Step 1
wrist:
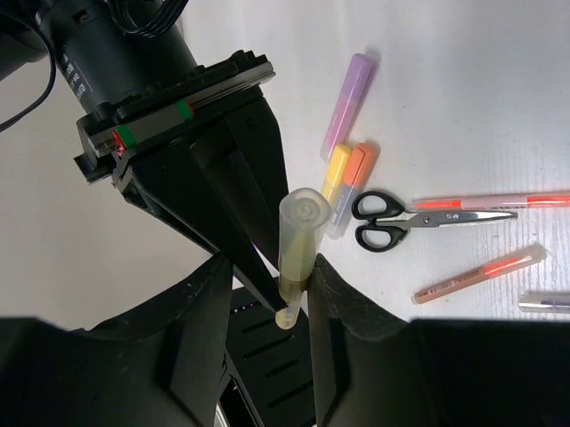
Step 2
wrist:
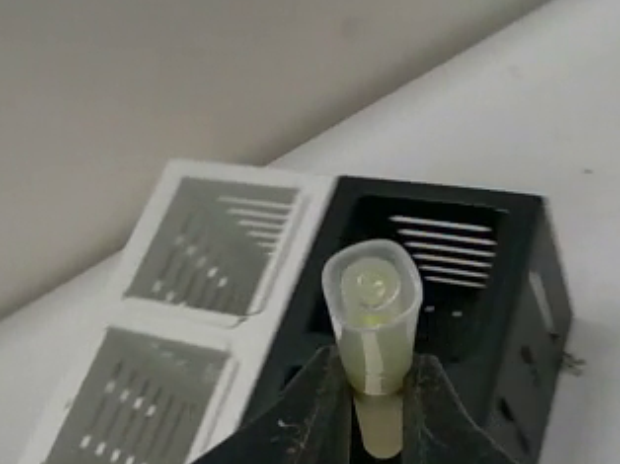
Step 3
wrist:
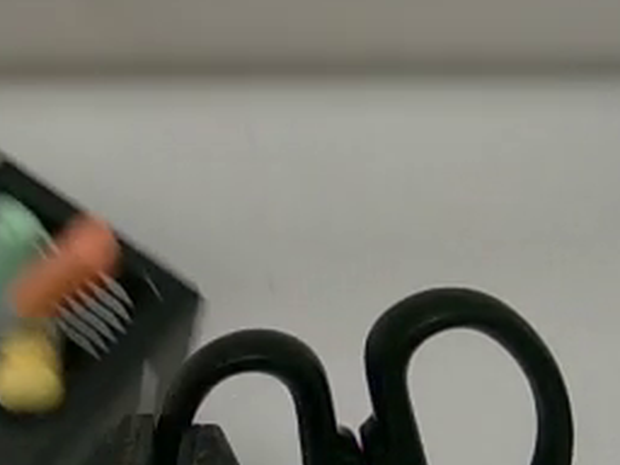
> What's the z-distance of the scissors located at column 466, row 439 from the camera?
19.5 inches
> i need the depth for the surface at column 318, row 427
5.7 inches
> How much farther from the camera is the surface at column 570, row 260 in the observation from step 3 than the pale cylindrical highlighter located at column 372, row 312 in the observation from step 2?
18.2 inches
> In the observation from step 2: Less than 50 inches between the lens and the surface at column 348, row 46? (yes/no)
Yes
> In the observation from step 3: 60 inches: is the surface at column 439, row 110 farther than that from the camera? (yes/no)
No
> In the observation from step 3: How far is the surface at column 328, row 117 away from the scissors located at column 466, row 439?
8.8 inches
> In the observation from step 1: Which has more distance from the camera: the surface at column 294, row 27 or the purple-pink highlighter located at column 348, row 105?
The surface at column 294, row 27
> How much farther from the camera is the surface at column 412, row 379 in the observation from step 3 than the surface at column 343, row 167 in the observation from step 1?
5.3 inches
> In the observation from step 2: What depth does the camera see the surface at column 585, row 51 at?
21.2 inches
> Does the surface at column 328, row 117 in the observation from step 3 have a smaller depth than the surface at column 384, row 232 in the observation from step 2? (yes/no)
No
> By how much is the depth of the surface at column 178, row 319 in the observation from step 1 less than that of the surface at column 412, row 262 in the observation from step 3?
18.9 inches
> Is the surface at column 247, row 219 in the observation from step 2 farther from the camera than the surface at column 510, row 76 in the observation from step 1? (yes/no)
Yes
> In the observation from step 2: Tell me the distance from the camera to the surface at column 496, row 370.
12.2 inches
